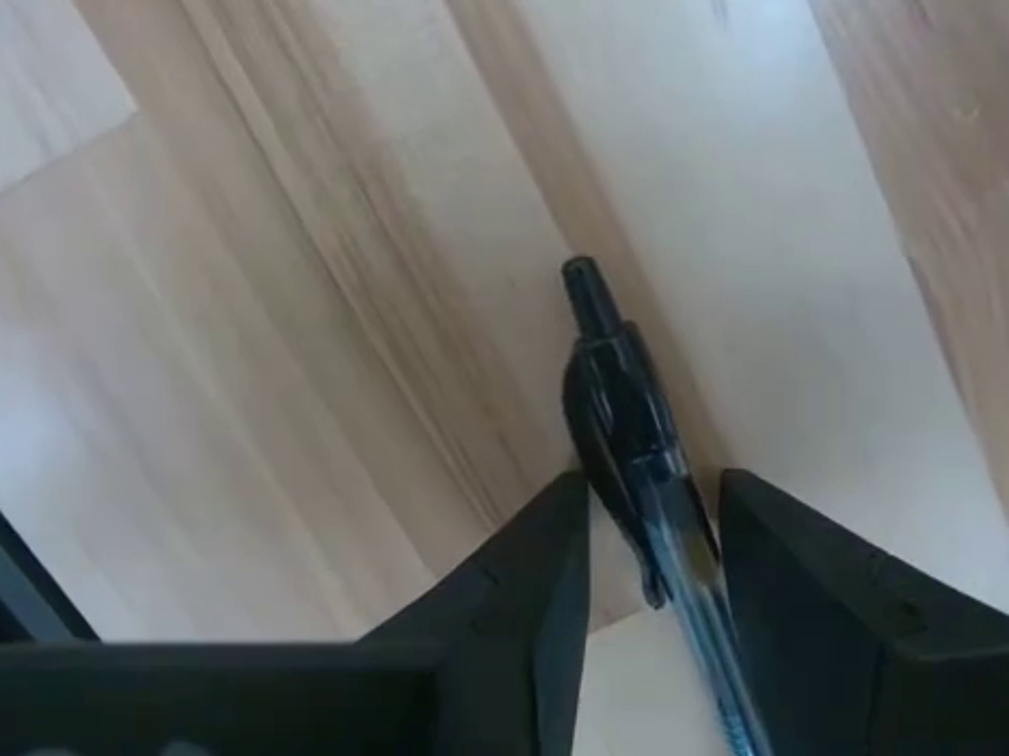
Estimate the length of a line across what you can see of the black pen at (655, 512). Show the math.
True span: about 1.2 cm
Edge pixels: (619, 526), (698, 497)
Span in the image = sqrt((698 - 619)^2 + (526 - 497)^2) = 84 px
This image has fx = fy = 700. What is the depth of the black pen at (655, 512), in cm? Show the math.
Distance = focal length * true span / span in the image = 700 * 1.2 / 84 = 10.0 cm
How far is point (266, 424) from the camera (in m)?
0.103
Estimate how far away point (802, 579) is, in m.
0.073
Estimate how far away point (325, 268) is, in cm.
9.8
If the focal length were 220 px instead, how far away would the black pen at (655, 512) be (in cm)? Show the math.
Distance = focal length * true span / span in the image = 220 * 1.2 / 84 = 3.1 cm
